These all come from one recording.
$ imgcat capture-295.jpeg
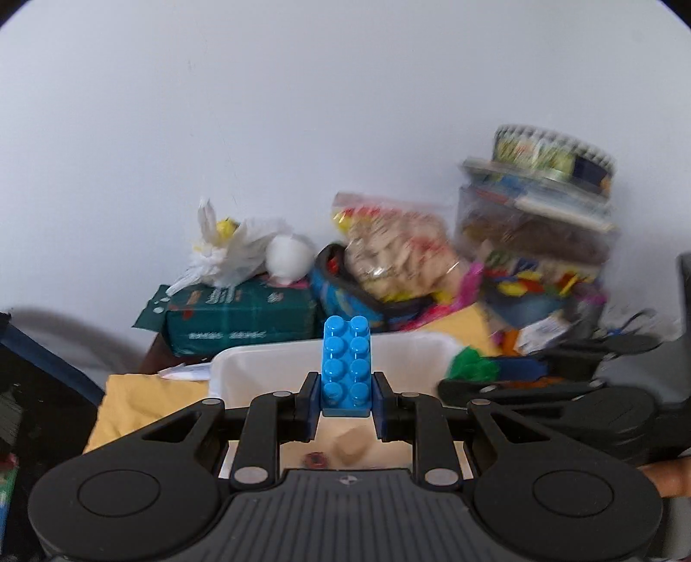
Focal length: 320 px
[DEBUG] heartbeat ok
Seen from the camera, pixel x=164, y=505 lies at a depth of 4.6 centimeters.
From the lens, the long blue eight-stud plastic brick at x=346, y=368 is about 14.5 centimeters away.
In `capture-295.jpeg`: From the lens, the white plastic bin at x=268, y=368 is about 32.6 centimeters away.
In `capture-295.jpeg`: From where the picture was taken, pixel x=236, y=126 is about 53.9 centimeters away.
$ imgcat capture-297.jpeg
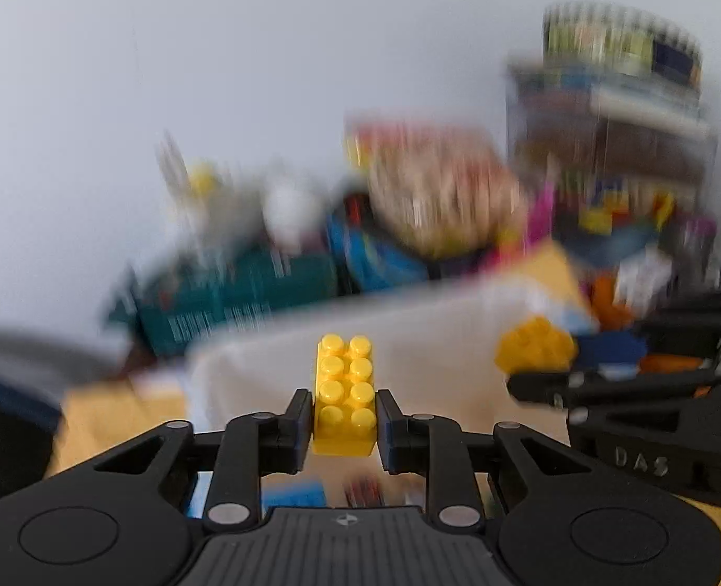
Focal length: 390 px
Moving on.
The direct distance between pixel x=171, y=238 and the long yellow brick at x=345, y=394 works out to 41.5 centimeters.
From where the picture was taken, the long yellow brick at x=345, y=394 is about 14.3 centimeters away.
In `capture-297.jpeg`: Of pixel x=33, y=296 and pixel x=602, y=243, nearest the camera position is pixel x=602, y=243.
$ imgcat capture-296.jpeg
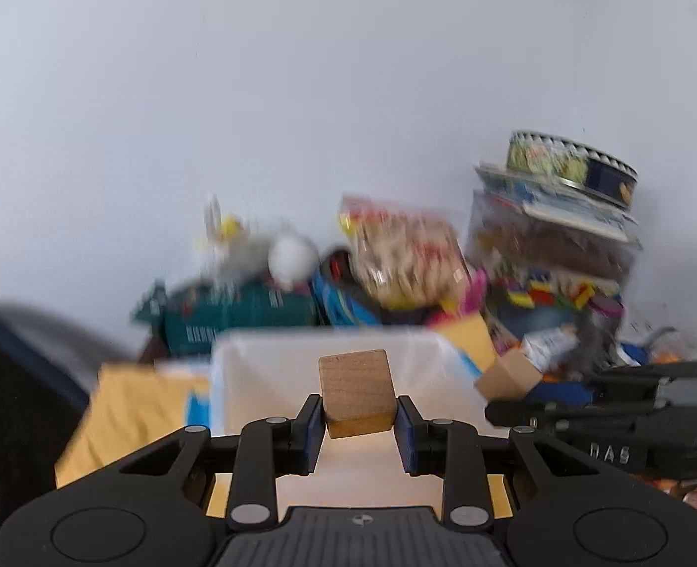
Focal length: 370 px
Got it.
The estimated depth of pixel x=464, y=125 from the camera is 72.8 centimeters.
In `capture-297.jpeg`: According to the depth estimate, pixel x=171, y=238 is 46.3 centimeters from the camera.
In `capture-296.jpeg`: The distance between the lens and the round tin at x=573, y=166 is 49.2 centimeters.
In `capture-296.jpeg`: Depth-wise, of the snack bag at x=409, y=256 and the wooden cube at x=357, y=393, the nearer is the wooden cube.
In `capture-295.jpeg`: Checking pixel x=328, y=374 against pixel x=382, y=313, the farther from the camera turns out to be pixel x=382, y=313.
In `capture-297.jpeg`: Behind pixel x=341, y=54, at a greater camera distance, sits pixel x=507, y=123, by 10.9 centimeters.
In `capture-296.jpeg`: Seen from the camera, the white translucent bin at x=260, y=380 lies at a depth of 40.5 centimeters.
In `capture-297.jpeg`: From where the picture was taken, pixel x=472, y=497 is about 6.4 centimeters away.
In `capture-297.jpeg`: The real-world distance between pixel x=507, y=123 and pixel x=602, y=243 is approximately 29.1 centimeters.
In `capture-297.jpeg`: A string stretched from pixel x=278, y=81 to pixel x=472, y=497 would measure 60.1 centimeters.
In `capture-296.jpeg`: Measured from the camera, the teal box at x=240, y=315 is 60.2 centimeters away.
